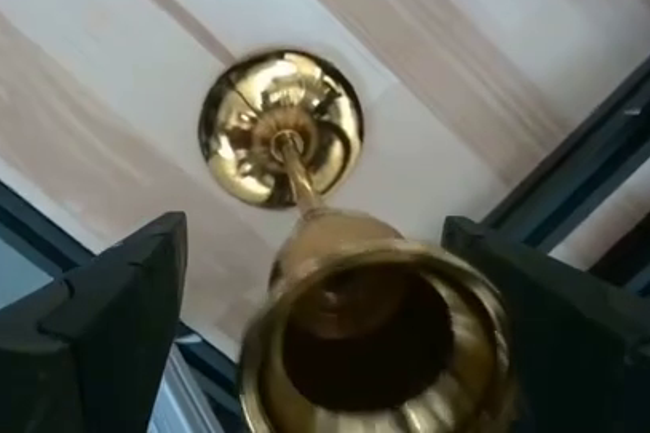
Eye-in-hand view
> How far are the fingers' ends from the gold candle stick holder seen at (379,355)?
Approx. 0.034 m.
